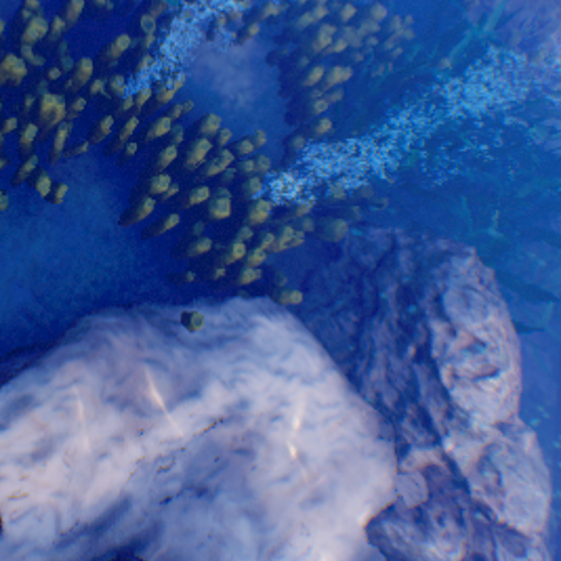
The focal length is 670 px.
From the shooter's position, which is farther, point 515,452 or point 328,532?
point 515,452

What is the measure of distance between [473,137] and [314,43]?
2.43 meters

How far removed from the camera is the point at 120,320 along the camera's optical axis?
462cm

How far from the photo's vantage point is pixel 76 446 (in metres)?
4.19

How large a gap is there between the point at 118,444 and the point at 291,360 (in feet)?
5.17

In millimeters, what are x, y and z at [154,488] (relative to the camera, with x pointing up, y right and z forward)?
(-1372, -887, 4739)

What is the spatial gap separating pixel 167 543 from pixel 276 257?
2658 mm

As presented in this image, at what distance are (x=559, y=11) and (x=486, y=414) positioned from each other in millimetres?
5334

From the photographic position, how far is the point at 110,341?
4.44 metres

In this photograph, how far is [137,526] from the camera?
4640 millimetres

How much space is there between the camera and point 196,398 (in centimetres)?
484

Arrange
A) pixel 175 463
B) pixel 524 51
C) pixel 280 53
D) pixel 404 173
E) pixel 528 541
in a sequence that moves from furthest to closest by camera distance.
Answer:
pixel 524 51
pixel 404 173
pixel 280 53
pixel 528 541
pixel 175 463

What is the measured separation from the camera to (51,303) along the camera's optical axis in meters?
5.09

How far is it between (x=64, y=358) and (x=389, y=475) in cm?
290

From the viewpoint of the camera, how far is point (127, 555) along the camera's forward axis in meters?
4.41

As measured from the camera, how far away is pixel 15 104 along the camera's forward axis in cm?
491

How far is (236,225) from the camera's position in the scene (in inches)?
219

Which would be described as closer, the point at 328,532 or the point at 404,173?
the point at 328,532

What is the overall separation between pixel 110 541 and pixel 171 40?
407 centimetres

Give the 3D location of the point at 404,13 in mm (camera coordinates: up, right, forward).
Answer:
(2965, 1329, 7541)

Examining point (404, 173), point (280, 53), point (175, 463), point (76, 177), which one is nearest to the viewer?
point (175, 463)

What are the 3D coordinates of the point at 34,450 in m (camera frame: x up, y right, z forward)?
(-1.00, -1.46, 3.96)

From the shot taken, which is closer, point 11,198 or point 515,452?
point 11,198
